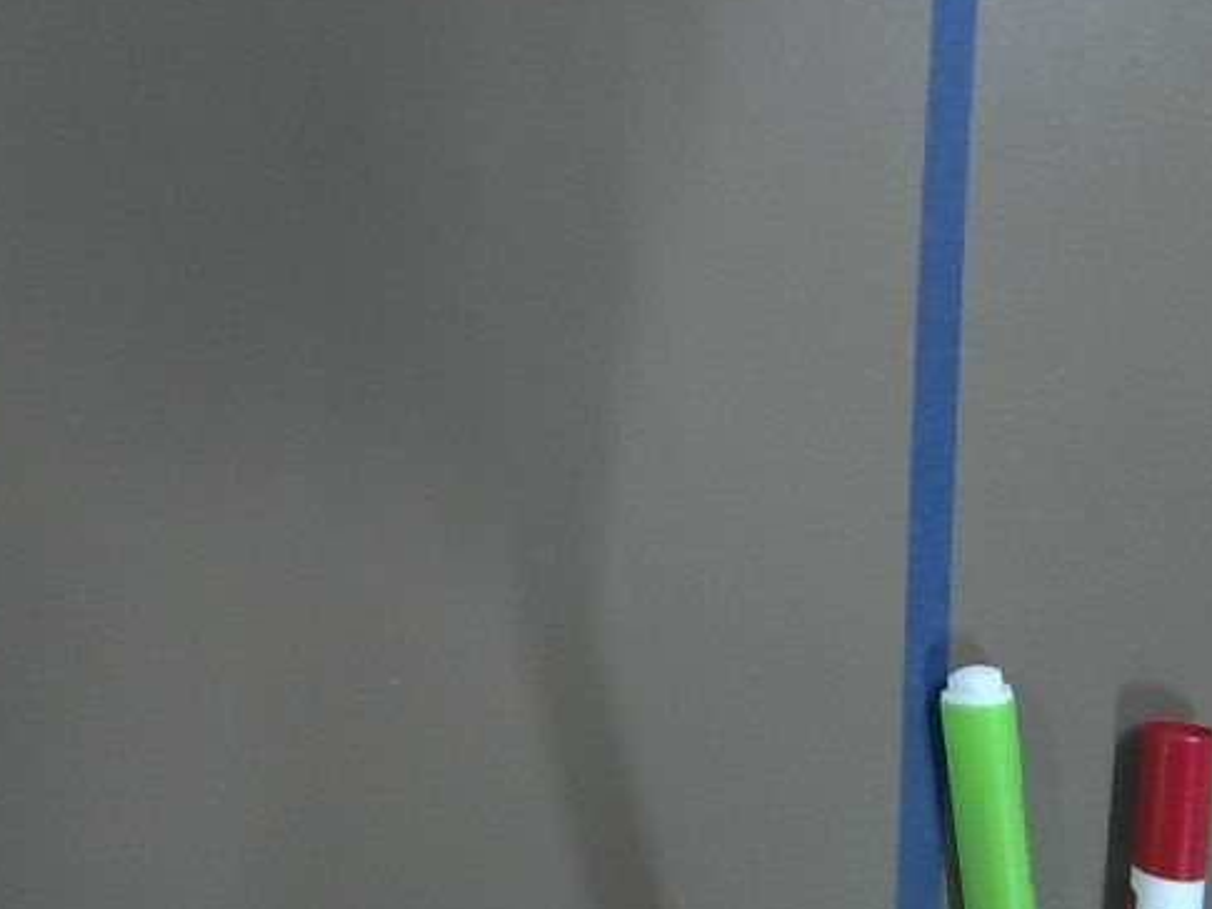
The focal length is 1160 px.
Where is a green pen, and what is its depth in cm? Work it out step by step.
Location: (978, 702)
Edge pixels: (955, 840), (1024, 833)
Apparent size = √((1024 − 955)² + (840 − 833)²) = 69 px
Physical size ≈ 1.5 cm
Distance from the camera = focal length × physical size / apparent size = 1160 × 1.5 / 69 = 25.2 cm
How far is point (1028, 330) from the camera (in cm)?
25.7
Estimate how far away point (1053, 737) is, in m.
0.256
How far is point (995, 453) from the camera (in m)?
0.256
